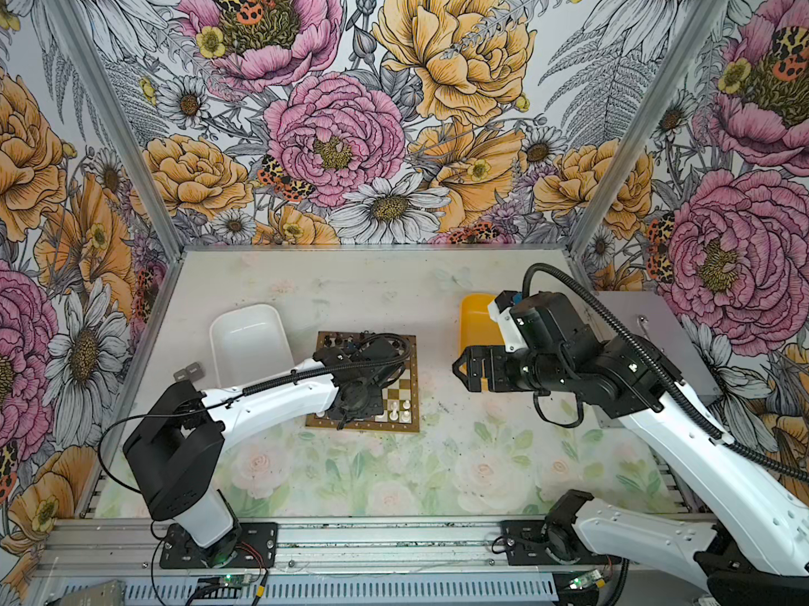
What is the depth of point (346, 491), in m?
0.811
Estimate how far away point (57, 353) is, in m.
0.785
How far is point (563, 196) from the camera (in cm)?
116.3
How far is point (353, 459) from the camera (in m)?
0.851
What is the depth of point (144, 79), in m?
0.918
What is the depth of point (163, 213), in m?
1.174
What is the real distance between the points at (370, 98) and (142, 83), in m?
0.501
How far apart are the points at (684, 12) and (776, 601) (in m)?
0.970
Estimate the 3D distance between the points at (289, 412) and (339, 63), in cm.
72.7
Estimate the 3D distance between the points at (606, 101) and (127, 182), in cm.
115.3
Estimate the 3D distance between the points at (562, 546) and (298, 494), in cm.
46.2
